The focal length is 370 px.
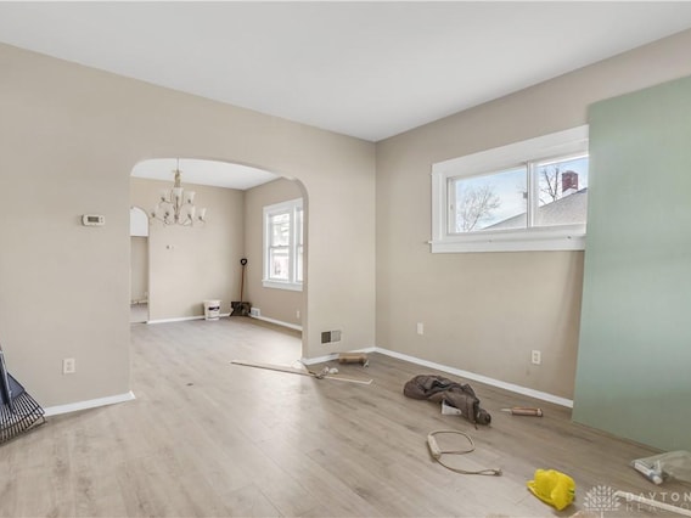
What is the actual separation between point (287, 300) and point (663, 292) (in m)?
5.32

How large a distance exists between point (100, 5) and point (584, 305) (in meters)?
3.91

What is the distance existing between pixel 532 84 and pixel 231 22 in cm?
257

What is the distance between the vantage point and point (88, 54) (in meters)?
2.74

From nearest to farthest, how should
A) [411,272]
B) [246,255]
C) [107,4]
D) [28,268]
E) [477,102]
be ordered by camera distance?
[107,4], [28,268], [477,102], [411,272], [246,255]

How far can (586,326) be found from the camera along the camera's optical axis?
291 cm

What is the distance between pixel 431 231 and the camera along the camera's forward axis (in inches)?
169

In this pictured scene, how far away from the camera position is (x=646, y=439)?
8.42 ft

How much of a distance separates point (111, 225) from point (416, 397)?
2997mm

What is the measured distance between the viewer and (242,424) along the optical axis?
2.71m

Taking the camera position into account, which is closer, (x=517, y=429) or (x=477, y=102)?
(x=517, y=429)

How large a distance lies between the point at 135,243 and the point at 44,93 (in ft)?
22.2

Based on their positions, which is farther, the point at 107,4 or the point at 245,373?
the point at 245,373

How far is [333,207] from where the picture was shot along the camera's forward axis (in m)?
4.57

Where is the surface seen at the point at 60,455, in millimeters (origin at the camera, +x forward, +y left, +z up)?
(2213, 1758, -1209)

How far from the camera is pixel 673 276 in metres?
2.52

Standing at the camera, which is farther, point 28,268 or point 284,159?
point 284,159

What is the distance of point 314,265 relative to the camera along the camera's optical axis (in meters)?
4.39

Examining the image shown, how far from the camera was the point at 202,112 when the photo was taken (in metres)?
3.49

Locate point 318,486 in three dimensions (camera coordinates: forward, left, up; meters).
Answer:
(1.99, 0.15, -1.22)

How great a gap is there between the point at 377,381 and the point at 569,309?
184cm

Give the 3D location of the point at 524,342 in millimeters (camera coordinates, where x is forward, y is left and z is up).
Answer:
(3458, -1623, -758)

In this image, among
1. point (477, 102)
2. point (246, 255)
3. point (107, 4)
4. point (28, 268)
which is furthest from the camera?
point (246, 255)
